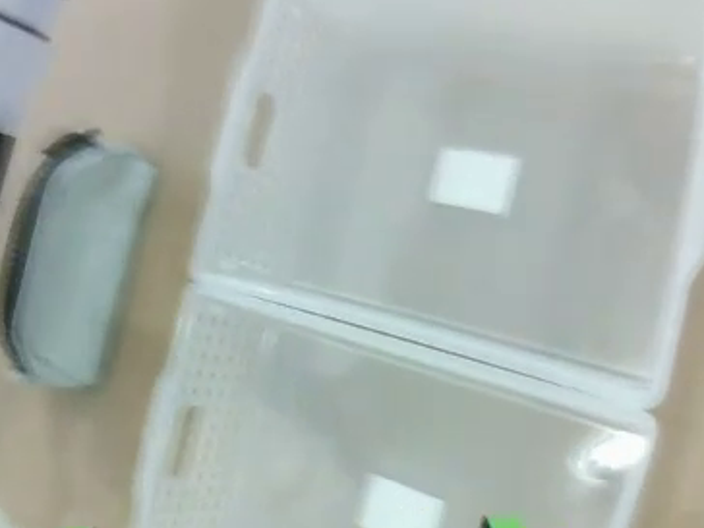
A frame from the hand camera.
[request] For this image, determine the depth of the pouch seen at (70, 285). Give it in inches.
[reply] about 23.0 in
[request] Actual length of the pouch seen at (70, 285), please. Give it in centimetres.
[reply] about 21.0 cm
